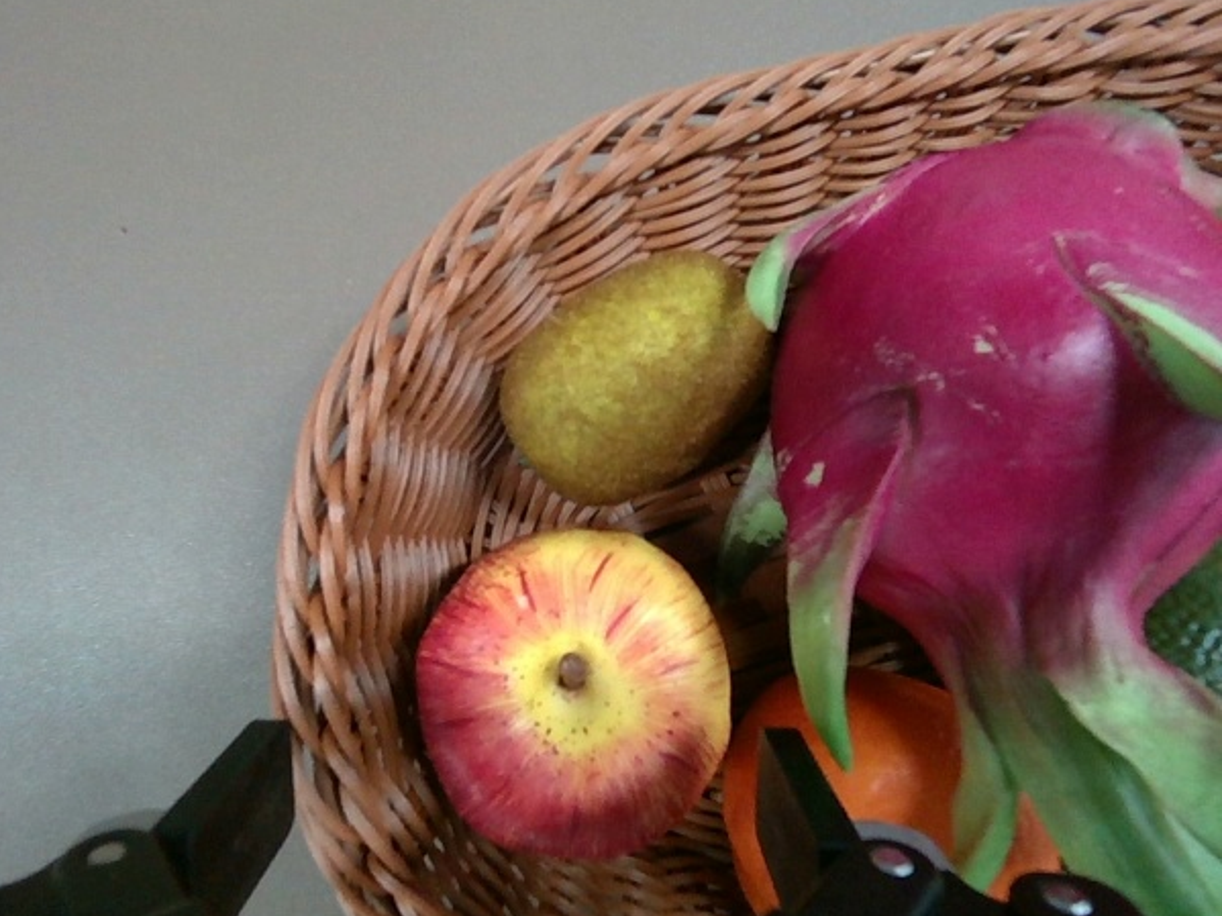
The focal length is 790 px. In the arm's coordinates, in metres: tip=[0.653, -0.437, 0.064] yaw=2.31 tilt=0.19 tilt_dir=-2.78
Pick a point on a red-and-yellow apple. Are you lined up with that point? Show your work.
Red-and-yellow apple: at (572, 664)
Going straight down, the gripper lands at: (525, 772)
Offset right in the picture ≈ 0.010 m
Offset up in the picture ≈ 0.024 m
Picture right, in the arm's axes = (cos(yaw), sin(yaw)) = (cos(2.31), sin(2.31)) = (-0.674, 0.739)
Picture up, in the arm's axes = (-sin(yaw), cos(yaw)) = (-0.739, -0.674)
Move = offset right × picture right + offset up × picture up = 0.010 × (-0.674, 0.739) + 0.024 × (-0.739, -0.674) = (-0.024, -0.009) m
Target = tip + move = (0.653, -0.437) + (-0.024, -0.009) = (0.629, -0.446) m
Length of the move = √((-0.024)² + (-0.009)²) = 0.026 m
Lined up (within 0.02 m)? 0.026 ≥ 0.02, so no
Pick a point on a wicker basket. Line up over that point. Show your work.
Wicker basket: at (409, 484)
Going straight down, the gripper lands at: (525, 772)
Offset right in the picture ≈ -0.026 m
Offset up in the picture ≈ 0.062 m
Picture right, in the arm's axes = (cos(yaw), sin(yaw)) = (cos(2.31), sin(2.31)) = (-0.674, 0.739)
Picture up, in the arm's axes = (-sin(yaw), cos(yaw)) = (-0.739, -0.674)
Move = offset right × picture right + offset up × picture up = -0.026 × (-0.674, 0.739) + 0.062 × (-0.739, -0.674) = (-0.028, -0.061) m
Target = tip + move = (0.653, -0.437) + (-0.028, -0.061) = (0.625, -0.498) m
Length of the move = √((-0.028)² + (-0.061)²) = 0.067 m
Lined up already (within 0.02 m)? 0.067 ≥ 0.02, so no
